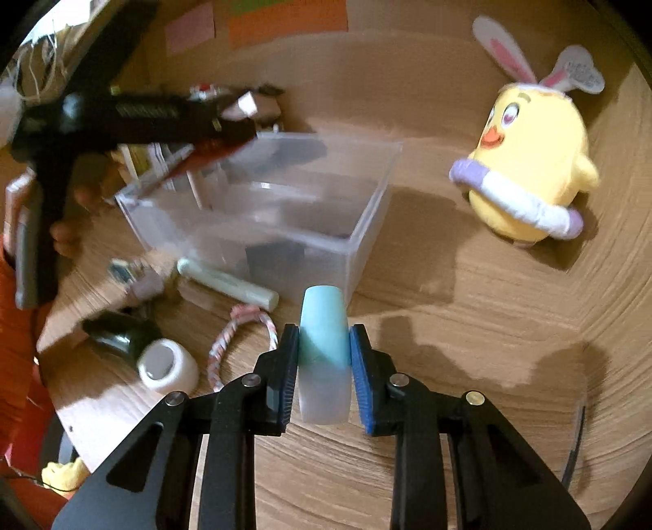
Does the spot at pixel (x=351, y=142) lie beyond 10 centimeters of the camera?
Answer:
Yes
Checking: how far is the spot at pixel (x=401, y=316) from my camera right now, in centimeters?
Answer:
17.7
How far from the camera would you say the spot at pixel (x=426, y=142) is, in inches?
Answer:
12.2
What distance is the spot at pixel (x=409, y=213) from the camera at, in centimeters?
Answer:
26.5
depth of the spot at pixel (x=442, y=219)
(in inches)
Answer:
10.1
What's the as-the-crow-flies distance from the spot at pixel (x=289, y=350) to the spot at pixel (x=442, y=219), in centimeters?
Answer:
23.6
